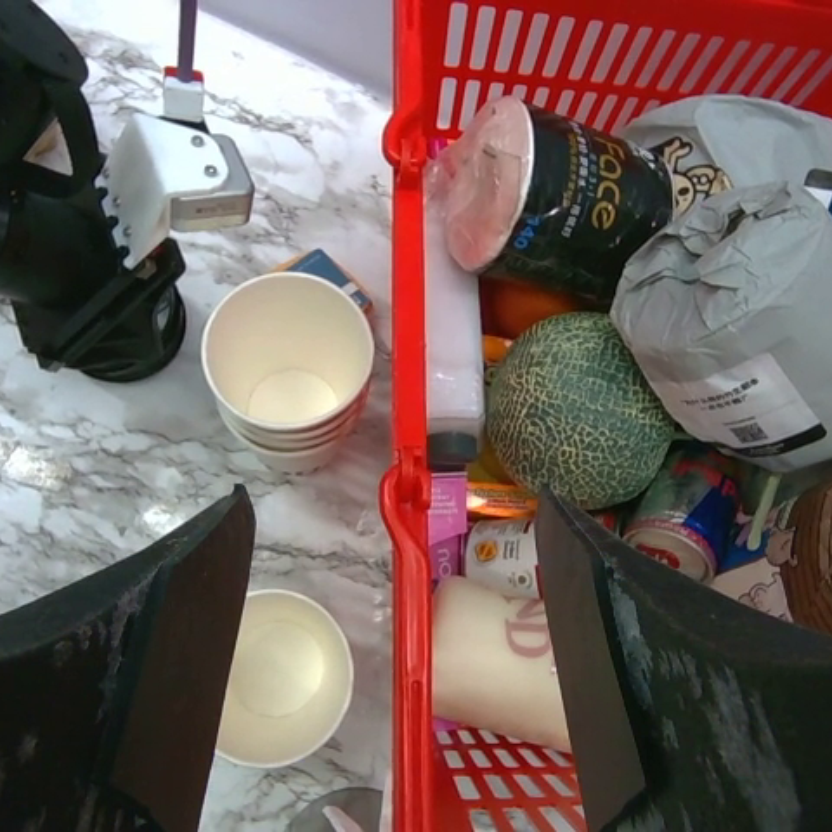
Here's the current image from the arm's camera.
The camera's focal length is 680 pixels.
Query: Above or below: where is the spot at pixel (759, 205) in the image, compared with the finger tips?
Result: above
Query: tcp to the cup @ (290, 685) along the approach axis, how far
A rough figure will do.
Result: 6 centimeters
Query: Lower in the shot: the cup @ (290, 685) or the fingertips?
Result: the cup @ (290, 685)
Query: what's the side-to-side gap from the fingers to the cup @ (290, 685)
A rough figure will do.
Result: left by 7 centimeters
